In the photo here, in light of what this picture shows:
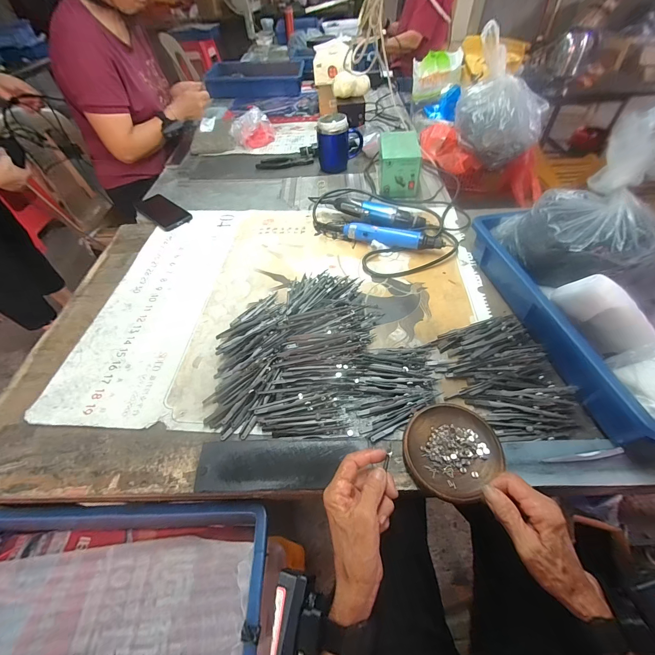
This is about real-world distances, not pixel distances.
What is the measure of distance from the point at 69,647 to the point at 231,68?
1883 mm

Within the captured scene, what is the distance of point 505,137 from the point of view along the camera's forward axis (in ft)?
2.643

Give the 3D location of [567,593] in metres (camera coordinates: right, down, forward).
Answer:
(0.214, 0.238, 0.278)

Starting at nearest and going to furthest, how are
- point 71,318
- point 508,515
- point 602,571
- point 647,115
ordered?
1. point 508,515
2. point 647,115
3. point 71,318
4. point 602,571

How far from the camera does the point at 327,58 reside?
1.056 metres

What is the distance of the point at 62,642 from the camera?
1.247 feet

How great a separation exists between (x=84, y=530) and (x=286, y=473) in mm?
336

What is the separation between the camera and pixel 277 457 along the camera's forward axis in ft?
1.285

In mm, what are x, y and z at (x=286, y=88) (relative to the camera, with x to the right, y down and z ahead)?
(-171, -1011, 1318)

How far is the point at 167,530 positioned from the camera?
1.453ft

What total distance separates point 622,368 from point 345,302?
37.4 cm

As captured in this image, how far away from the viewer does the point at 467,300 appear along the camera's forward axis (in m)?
0.563

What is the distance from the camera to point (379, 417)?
42.8 centimetres

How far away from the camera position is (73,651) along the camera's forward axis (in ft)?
1.228

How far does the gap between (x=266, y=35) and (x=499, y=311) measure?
2520 mm

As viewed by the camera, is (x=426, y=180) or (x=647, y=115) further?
(x=426, y=180)

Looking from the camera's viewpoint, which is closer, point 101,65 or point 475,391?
point 475,391

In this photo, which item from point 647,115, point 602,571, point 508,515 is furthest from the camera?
point 602,571

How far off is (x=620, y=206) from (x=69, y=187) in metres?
1.585

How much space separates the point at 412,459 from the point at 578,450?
0.209 metres

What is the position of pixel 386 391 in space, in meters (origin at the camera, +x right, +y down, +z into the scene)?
(0.084, 0.091, 0.447)

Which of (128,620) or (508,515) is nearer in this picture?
(508,515)

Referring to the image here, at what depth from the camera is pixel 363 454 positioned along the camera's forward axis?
1.073 feet
